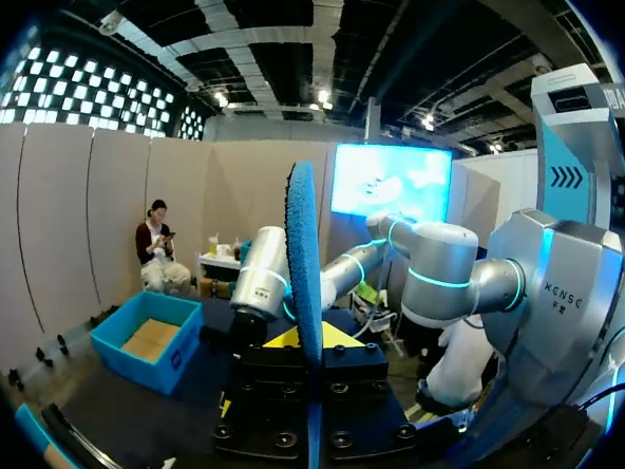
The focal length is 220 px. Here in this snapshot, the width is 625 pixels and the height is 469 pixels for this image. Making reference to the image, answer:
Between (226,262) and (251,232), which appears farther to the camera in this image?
(251,232)

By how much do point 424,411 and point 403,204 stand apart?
1.642 meters

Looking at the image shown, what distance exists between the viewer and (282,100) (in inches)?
219.20

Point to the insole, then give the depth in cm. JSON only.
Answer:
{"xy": [303, 263], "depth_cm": 7.1}

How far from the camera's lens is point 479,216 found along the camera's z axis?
7.080 feet

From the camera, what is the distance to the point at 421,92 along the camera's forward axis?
4082 millimetres

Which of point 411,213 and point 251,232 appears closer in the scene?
point 411,213

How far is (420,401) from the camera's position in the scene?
1146 millimetres

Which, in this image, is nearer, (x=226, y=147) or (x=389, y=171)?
(x=389, y=171)

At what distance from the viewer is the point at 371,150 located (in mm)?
1811

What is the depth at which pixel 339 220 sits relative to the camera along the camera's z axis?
2.270 m

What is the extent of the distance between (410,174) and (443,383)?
158.4cm

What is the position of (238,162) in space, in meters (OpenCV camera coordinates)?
(-0.885, -0.860, 2.456)

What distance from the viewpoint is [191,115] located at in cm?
535.1

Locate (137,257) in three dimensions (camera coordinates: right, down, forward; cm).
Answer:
(-192.5, 24.1, 189.6)

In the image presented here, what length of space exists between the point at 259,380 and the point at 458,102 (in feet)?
20.422

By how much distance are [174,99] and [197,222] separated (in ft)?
15.667

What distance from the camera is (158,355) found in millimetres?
570
